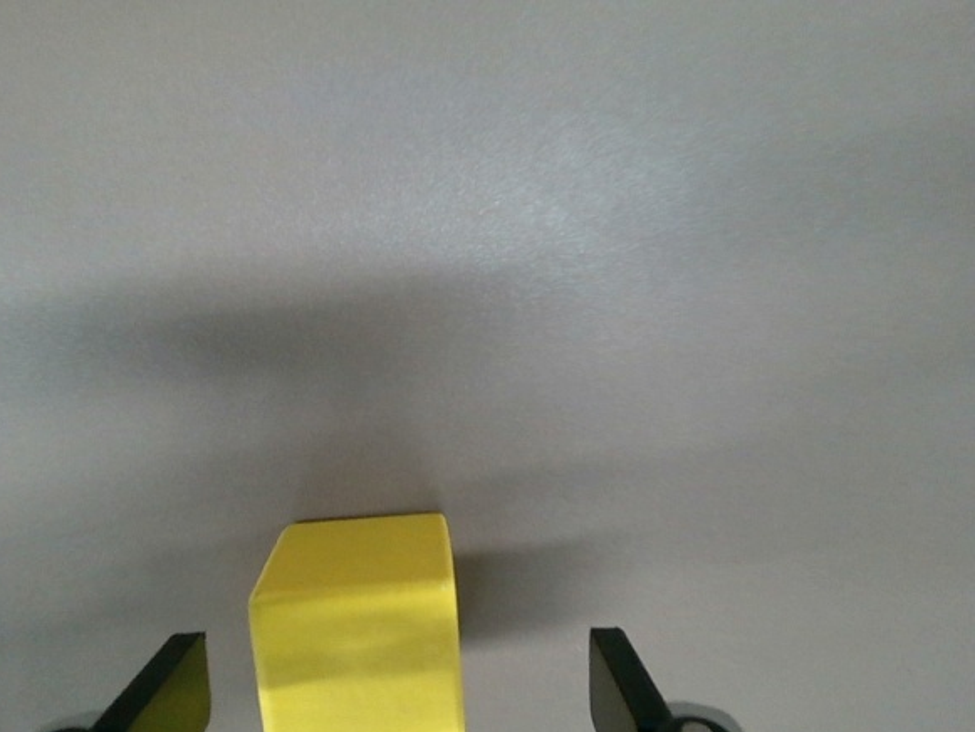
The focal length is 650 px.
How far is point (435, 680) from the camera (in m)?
0.159
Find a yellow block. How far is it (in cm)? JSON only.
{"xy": [354, 596], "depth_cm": 15.6}
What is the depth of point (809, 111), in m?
0.181
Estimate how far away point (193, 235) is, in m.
0.179
